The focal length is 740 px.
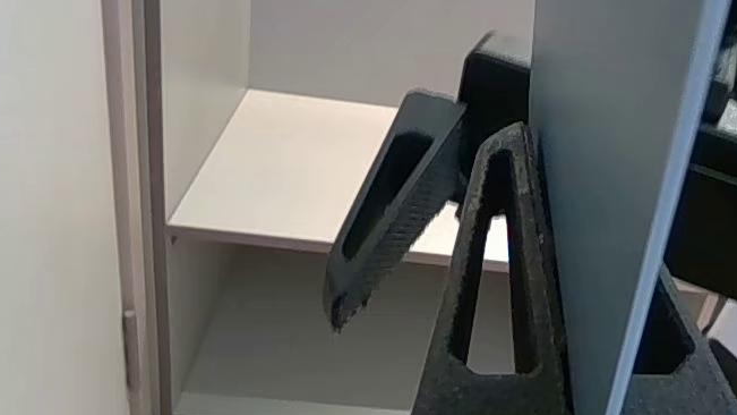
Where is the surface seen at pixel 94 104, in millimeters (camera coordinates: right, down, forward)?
(-281, -107, 804)

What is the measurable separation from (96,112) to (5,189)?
0.204 metres

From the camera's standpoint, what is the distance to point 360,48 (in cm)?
136.6

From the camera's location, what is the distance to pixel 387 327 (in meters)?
1.369

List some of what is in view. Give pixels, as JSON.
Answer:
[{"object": "sign", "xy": [641, 106]}]

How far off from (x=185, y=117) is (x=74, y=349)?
33.0cm

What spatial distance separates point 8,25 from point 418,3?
82.9 centimetres

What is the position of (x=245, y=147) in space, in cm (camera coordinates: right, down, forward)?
(-19.4, -9.5, 120.6)

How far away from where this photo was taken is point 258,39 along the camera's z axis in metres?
1.369

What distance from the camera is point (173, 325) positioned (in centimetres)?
109.7

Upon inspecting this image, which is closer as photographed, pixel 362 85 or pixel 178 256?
pixel 178 256

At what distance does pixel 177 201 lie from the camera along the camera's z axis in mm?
1020

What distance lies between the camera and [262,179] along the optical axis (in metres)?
1.131

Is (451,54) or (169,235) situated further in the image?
(451,54)

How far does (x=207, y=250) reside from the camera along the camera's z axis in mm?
1232

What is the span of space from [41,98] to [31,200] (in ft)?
0.289

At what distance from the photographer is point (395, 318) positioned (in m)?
1.395
